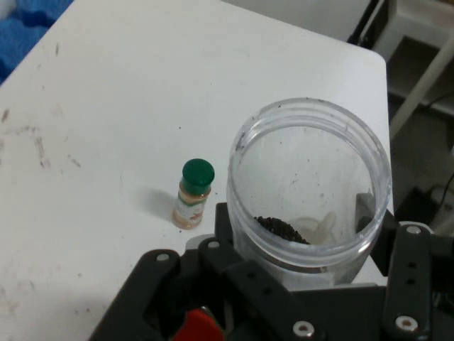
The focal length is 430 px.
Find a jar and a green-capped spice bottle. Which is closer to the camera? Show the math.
Jar: at (306, 160), depth ~ 18.6 cm
Green-capped spice bottle: at (197, 179), depth ~ 46.3 cm
Compare the depths: 18.6 < 46.3
Closer: jar
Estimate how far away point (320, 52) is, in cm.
83.7
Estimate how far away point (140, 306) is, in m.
0.114
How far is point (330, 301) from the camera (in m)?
0.114
